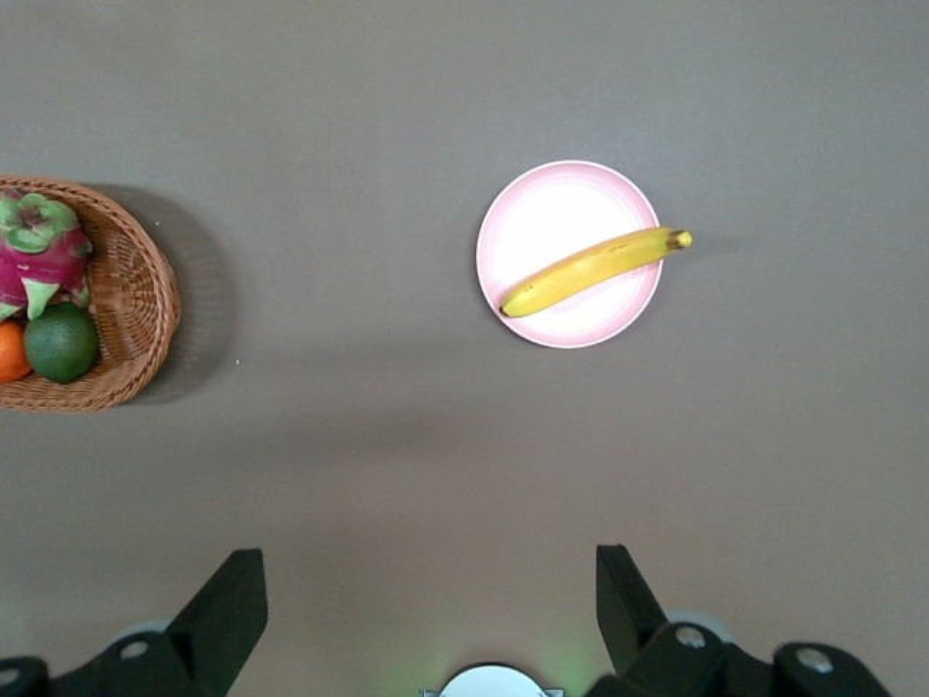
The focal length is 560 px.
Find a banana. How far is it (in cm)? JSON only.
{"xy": [640, 247], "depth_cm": 56.5}
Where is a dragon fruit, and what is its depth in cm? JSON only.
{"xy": [47, 247], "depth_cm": 52.9}
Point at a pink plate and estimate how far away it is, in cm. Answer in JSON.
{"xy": [566, 206], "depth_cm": 59.9}
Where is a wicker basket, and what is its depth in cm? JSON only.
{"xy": [134, 283], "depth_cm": 62.3}
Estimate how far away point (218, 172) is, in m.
0.617
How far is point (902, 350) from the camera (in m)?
0.618
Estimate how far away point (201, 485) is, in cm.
68.9
